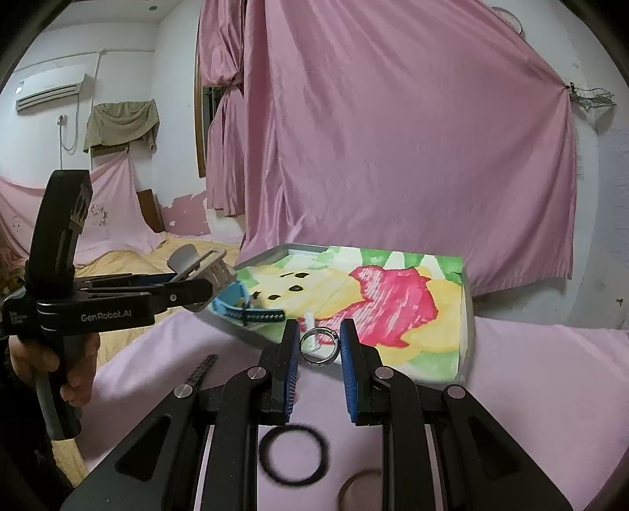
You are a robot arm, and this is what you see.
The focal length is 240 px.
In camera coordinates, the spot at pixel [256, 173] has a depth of 109.5 centimetres.
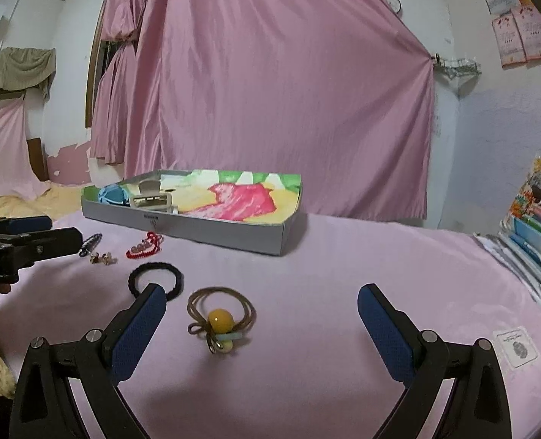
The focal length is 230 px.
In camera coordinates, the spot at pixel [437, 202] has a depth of 112.2 centimetres.
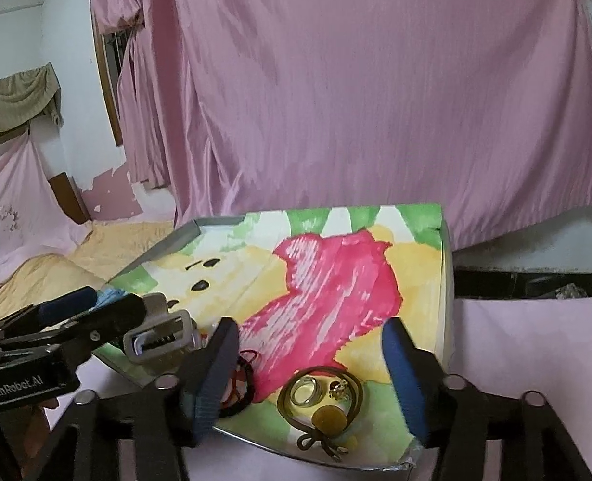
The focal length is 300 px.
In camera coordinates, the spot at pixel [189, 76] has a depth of 91.8 centimetres.
